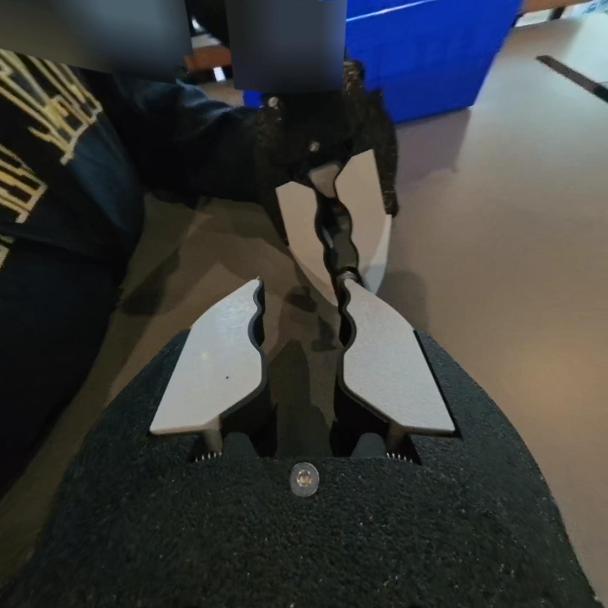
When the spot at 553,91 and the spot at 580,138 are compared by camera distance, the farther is the spot at 553,91.
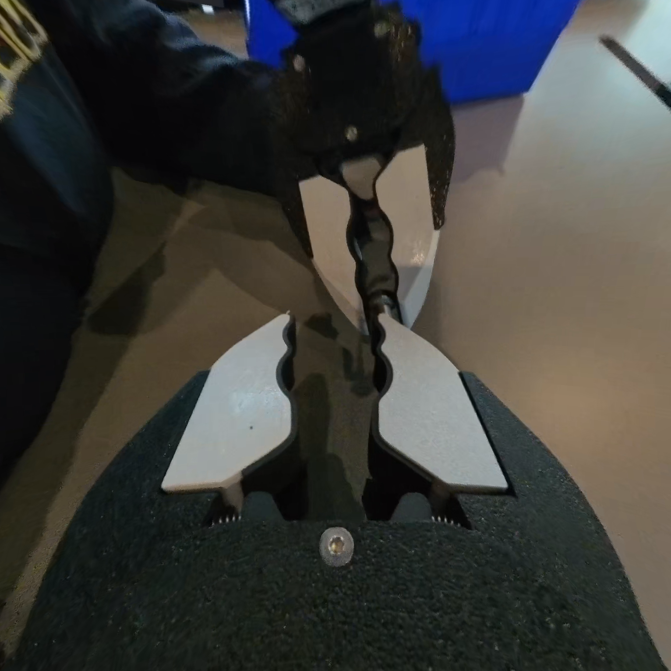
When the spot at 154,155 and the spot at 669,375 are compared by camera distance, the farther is the spot at 154,155.
